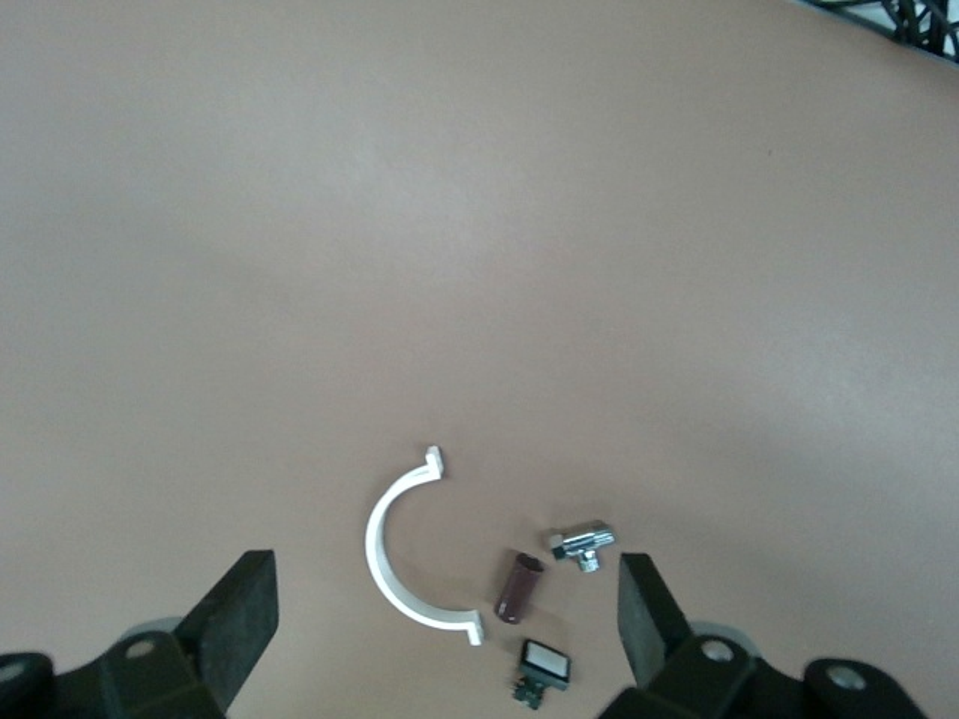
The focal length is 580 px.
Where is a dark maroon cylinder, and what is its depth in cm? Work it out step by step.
Pixel: (528, 568)
Edge pixels: (504, 621), (532, 556)
Apparent size = √((532 − 504)² + (621 − 556)²) = 71 px
True size ≈ 6.6 cm
Depth = focal length × true size ÷ apparent size = 580 × 6.6 ÷ 71 = 53.9 cm
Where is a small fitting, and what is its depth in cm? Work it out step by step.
Pixel: (577, 542)
Edge pixels: (554, 557), (615, 540)
Apparent size = √((615 − 554)² + (557 − 540)²) = 63 px
True size ≈ 5.9 cm
Depth = focal length × true size ÷ apparent size = 580 × 5.9 ÷ 63 = 54.3 cm
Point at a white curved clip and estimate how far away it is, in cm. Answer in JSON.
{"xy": [438, 617], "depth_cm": 57.3}
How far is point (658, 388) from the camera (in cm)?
53.8
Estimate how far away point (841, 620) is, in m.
0.541
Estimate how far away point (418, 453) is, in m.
0.575
